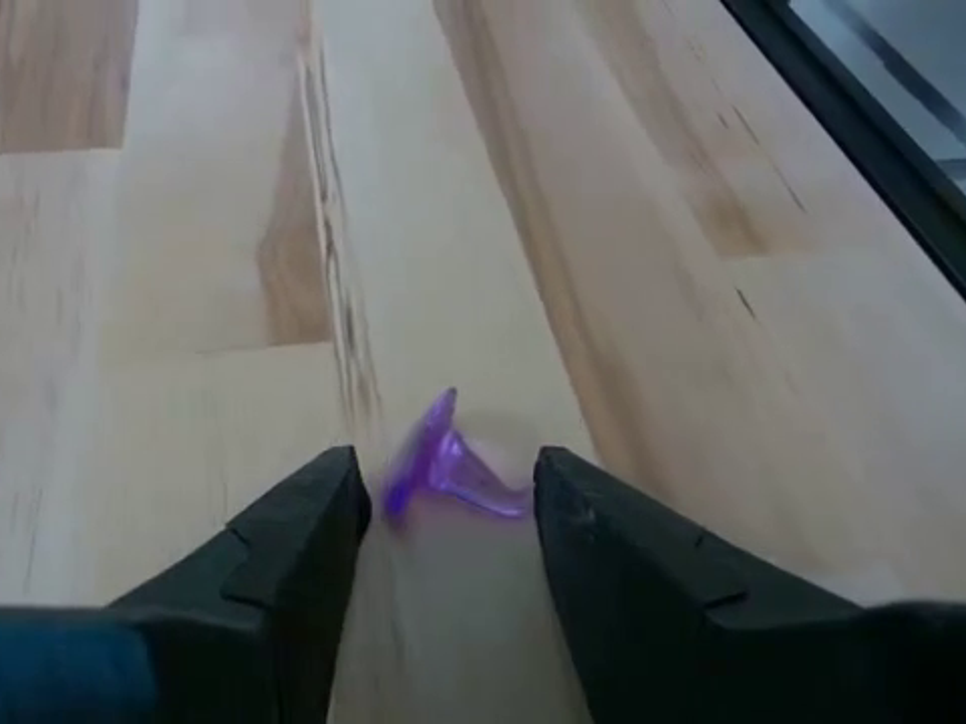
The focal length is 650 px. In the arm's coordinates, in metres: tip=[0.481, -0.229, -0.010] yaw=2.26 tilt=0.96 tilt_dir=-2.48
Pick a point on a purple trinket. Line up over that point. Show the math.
Purple trinket: pixel (437, 473)
Spot straight below the gripper: (452, 481)
Offset right in the picture ≈ -0.003 m
Offset up in the picture ≈ -0.001 m
Picture right, in the arm's axes = (cos(yaw), sin(yaw)) = (cos(2.26), sin(2.26)) = (-0.636, 0.772)
Picture up, in the arm's axes = (-sin(yaw), cos(yaw)) = (-0.772, -0.636)
Move = offset right * picture right + offset up * picture up = -0.003 * (-0.636, 0.772) + (-0.001) * (-0.772, -0.636) = (0.003, -0.002) m
Target = tip + move = (0.481, -0.229) + (0.003, -0.002) = (0.484, -0.231) m
Distance to move = sqrt(0.003^2 + (-0.002)^2) = 0.004 m
Lined up before moving (within 0.02 m)? 0.004 < 0.02, so yes
